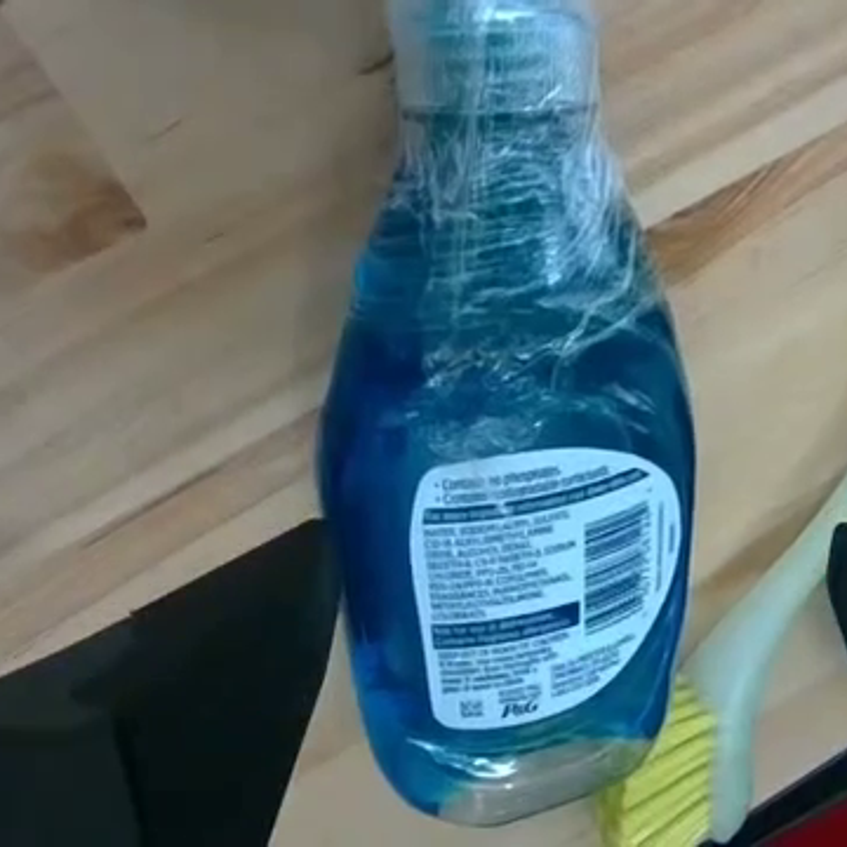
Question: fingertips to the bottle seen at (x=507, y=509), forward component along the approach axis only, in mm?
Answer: Approximately 18mm

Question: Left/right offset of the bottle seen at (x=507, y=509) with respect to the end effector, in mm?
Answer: Left by 14mm

